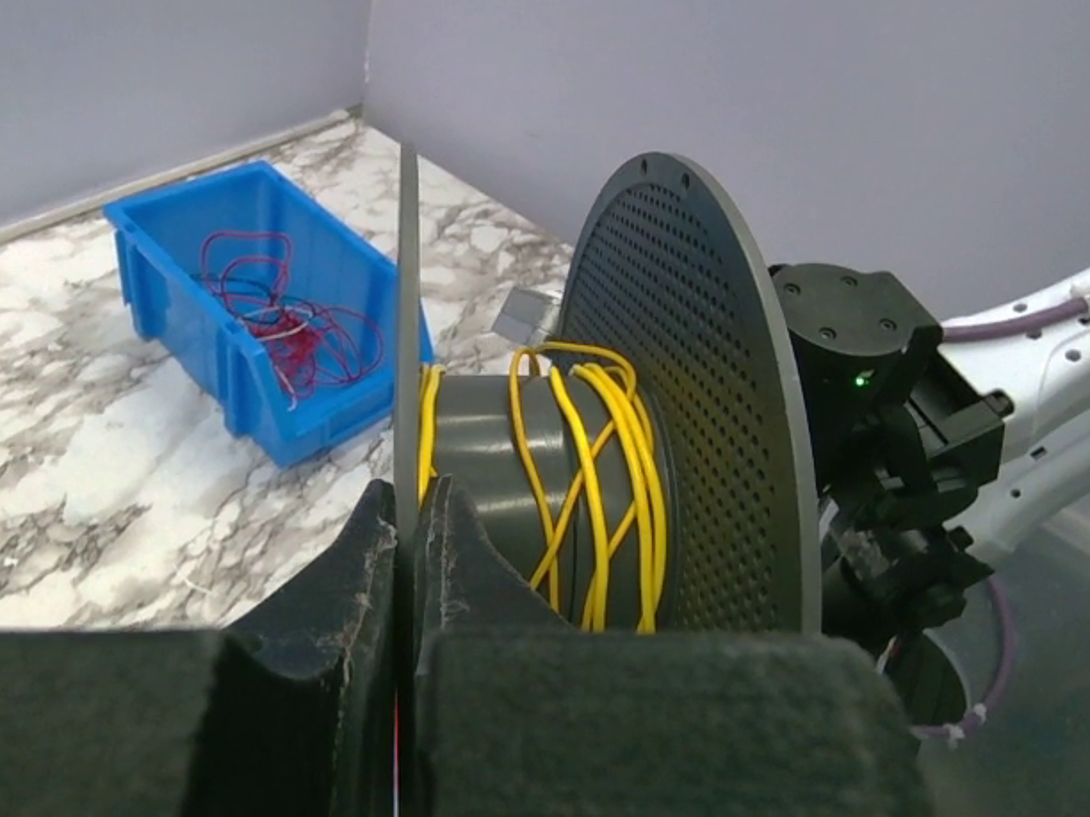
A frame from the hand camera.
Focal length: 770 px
Actual length of the bright blue plastic bin, please.
(1) 26 centimeters
(2) 41 centimeters
Answer: 1
What's the actual width across the bright blue plastic bin?
(1) 17 centimeters
(2) 32 centimeters
Answer: 1
